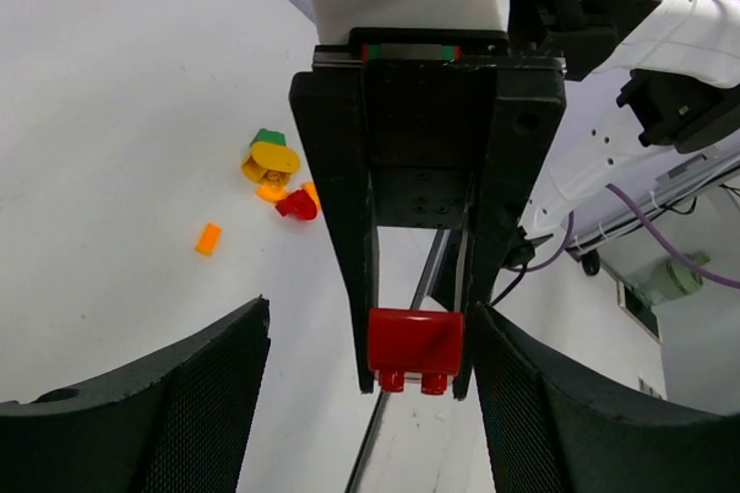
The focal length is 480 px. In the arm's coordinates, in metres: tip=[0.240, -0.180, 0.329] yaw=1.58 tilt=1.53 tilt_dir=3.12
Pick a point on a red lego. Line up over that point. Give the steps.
Red lego: pixel (411, 341)
Spot straight below the gripper: (138, 476)
Gap right in the image ≈ 0.025 m
Gap up in the image ≈ 0.000 m
Image right, in the arm's axes = (cos(yaw), sin(yaw)) = (cos(1.58), sin(1.58)) = (-0.009, 1.000)
Image up, in the arm's axes = (-sin(yaw), cos(yaw)) = (-1.000, -0.009)
Move = gap right × image right + gap up × image up = 0.025 × (-0.009, 1.000) + 0.000 × (-1.000, -0.009) = (0.000, 0.025) m
New position = tip + move = (0.240, -0.180) + (0.000, 0.025) = (0.240, -0.155) m
Distance to move = √(0.000² + 0.025²) = 0.025 m
Lined up before moving (within 0.02 m)? 0.025 ≥ 0.02, so no
